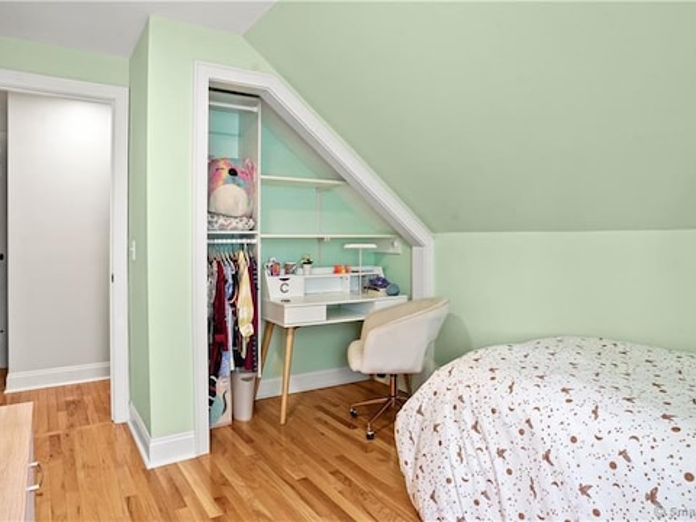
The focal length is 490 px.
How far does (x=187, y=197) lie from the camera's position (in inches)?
104

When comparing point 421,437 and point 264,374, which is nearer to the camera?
point 421,437

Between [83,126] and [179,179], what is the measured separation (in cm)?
209

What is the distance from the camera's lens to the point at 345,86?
2609 millimetres

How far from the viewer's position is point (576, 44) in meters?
1.66

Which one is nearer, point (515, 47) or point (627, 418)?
point (627, 418)

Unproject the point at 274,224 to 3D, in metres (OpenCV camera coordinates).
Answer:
(-0.54, -0.27, 3.60)

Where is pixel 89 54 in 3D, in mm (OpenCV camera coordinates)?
(-1557, -1242, 2948)

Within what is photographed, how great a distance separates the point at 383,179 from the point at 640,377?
73.4 inches

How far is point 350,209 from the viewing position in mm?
3866

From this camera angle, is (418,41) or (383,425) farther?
(383,425)

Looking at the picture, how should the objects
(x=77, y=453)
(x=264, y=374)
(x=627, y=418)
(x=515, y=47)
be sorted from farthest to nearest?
(x=264, y=374) > (x=77, y=453) > (x=515, y=47) > (x=627, y=418)

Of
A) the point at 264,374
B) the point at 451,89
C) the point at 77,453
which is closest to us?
the point at 451,89

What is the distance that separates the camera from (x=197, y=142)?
2.65m

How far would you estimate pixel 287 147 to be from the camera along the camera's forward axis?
3.64m

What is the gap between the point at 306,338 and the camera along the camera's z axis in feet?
12.4

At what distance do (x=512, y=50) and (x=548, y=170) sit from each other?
0.61 m

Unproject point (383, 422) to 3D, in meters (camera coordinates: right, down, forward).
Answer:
(0.22, 1.02, 3.11)

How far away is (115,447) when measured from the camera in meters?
2.77

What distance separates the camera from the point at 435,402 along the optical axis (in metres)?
2.08

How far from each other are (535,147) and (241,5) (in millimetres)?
1562

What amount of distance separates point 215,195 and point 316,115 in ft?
2.59

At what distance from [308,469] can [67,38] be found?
2684 mm
